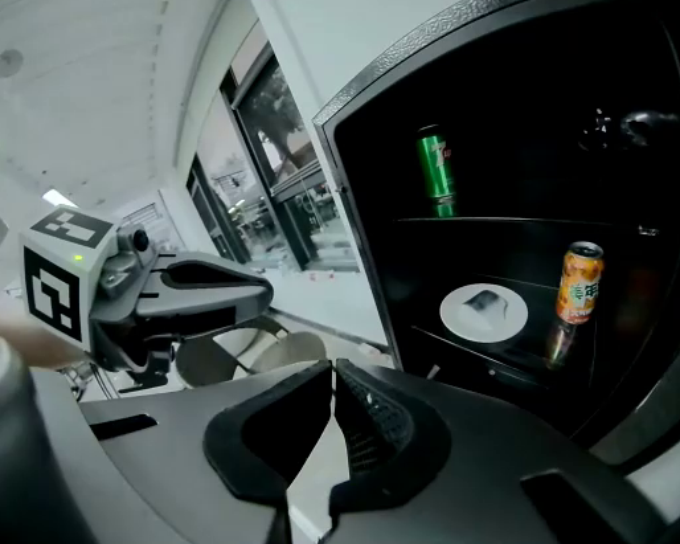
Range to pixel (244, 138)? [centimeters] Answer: Roughly 126 cm
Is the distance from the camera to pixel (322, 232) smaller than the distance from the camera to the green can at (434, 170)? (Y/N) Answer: N
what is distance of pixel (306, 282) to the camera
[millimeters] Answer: Roughly 1409 mm
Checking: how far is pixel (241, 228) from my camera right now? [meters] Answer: Roughly 2.28 m
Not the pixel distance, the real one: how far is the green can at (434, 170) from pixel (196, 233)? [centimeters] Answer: Roughly 409 cm
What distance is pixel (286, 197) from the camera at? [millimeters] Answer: Roughly 1418 mm
